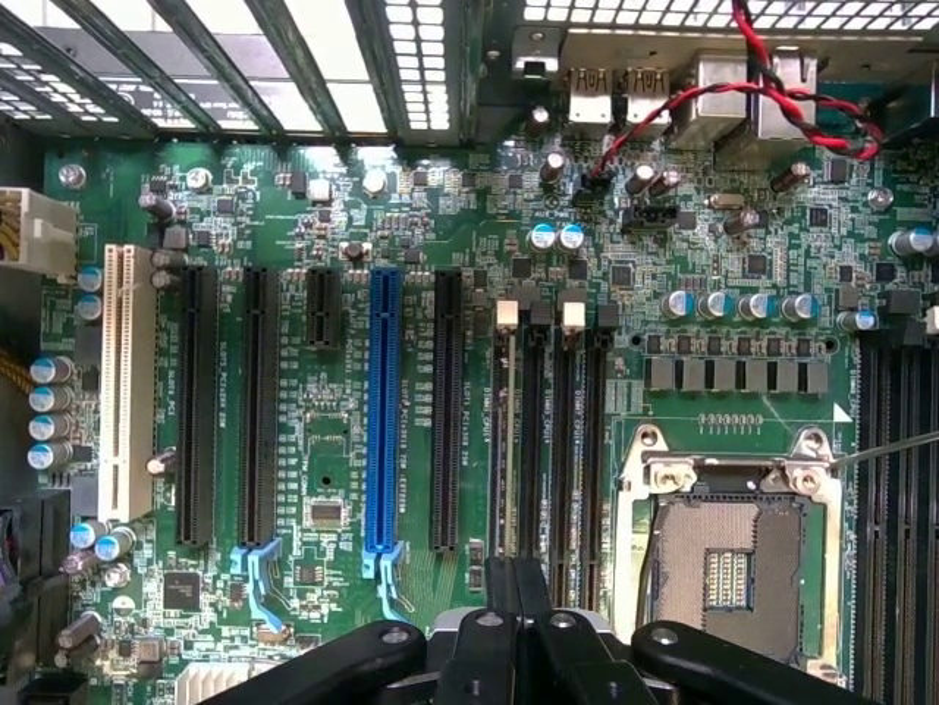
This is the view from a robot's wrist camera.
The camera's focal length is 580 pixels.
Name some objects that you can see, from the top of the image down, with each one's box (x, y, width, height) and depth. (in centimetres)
1. green motherboard: [43, 138, 892, 566]; 18.4 cm
2. silver capacitor: [625, 164, 31, 31]; 18.2 cm
3. white connector: [0, 187, 78, 94]; 17.1 cm
4. silver capacitor: [138, 192, 38, 30]; 18.4 cm
5. silver capacitor: [722, 209, 38, 27]; 18.4 cm
6. white PCI slot: [98, 245, 59, 278]; 17.6 cm
7. black PCIe slot: [175, 267, 44, 279]; 18.4 cm
8. black PCIe slot: [238, 267, 41, 279]; 18.6 cm
9. black RAM slot: [307, 267, 35, 83]; 18.5 cm
10. blue PCIe slot: [362, 269, 41, 308]; 18.5 cm
11. black PCIe slot: [430, 270, 34, 281]; 18.8 cm
12. silver capacitor: [660, 289, 34, 30]; 18.6 cm
13. silver capacitor: [738, 294, 31, 28]; 18.7 cm
14. silver capacitor: [781, 294, 35, 29]; 18.7 cm
15. black PCIe slot: [518, 322, 31, 236]; 18.4 cm
16. black PCIe slot: [549, 329, 28, 276]; 18.9 cm
17. black RAM slot: [580, 330, 33, 281]; 18.2 cm
18. silver capacitor: [29, 385, 46, 29]; 18.1 cm
19. silver capacitor: [28, 413, 45, 29]; 18.1 cm
20. silver capacitor: [56, 611, 45, 40]; 18.6 cm

